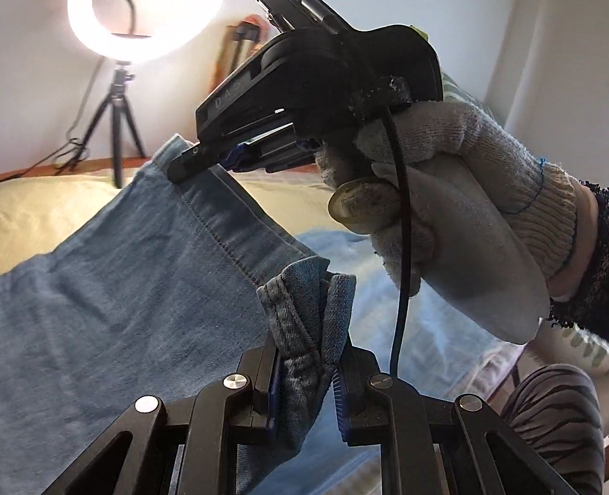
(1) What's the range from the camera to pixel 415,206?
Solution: about 5.2 inches
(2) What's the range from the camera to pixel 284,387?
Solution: about 3.4 inches
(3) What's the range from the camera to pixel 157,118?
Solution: about 20.0 inches
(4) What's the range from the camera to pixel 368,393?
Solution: about 2.8 inches
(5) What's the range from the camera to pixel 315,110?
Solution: about 5.1 inches
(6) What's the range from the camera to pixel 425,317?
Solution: about 12.0 inches
